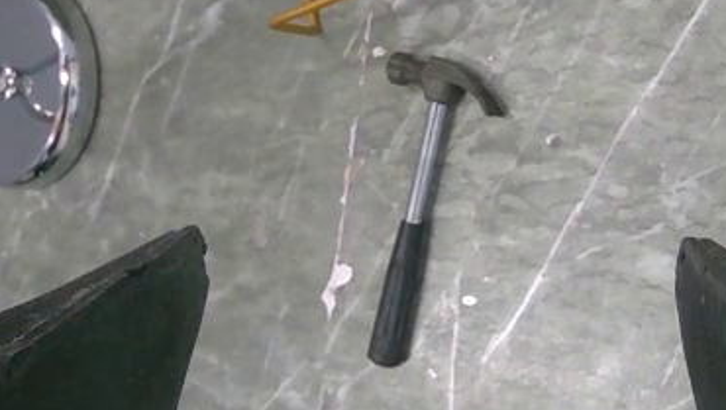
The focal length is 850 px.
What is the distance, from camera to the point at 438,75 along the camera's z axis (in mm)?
428

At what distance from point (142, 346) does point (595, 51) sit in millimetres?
322

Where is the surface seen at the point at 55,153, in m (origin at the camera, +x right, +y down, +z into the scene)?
(-0.200, -0.035, 0.587)

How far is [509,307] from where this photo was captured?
43.4 centimetres

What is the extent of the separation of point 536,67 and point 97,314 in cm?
33.7

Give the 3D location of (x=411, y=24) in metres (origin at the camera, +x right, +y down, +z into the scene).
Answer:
(0.026, -0.097, 0.453)

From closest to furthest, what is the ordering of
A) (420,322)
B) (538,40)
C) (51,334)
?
(51,334)
(538,40)
(420,322)

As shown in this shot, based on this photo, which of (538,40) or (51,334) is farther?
(538,40)

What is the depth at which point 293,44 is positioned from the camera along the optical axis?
49.6 centimetres

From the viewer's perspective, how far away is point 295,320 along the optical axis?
509 millimetres

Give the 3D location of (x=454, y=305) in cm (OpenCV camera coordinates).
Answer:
(4.9, 5.2, 45.1)

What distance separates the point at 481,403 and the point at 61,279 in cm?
31.8

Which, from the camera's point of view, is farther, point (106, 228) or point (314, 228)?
point (106, 228)

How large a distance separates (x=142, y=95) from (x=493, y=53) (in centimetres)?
24.7

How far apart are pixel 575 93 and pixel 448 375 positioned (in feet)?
0.538

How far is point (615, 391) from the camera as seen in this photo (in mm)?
407

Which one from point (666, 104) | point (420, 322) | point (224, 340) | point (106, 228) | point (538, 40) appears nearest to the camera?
point (666, 104)

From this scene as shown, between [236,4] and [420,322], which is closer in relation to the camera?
[420,322]

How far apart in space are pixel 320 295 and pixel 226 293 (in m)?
0.070

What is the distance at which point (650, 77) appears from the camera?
15.19 inches

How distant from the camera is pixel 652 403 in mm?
398

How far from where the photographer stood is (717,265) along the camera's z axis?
0.120 metres

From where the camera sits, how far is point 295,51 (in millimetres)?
495
